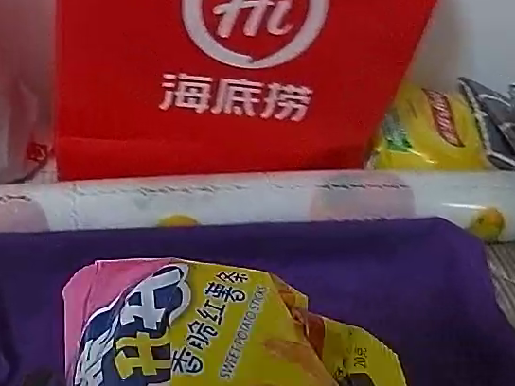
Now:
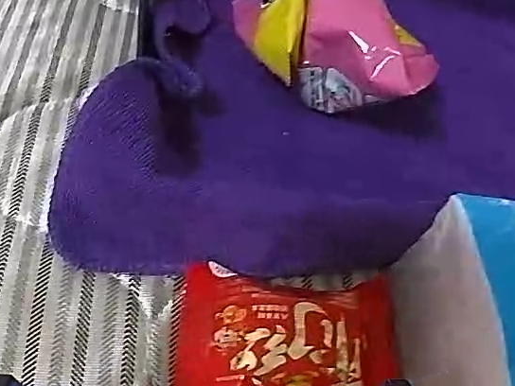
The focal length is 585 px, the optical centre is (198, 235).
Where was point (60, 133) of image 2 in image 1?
out of view
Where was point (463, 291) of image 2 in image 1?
out of view
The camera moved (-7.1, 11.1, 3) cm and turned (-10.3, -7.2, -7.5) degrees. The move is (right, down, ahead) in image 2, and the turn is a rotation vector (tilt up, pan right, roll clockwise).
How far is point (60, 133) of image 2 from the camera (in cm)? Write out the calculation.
Match in image 1: out of view, so can't triangulate
Estimated depth ≈ 23.6 cm
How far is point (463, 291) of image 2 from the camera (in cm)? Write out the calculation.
Match in image 1: out of view, so can't triangulate
Estimated depth ≈ 16.4 cm
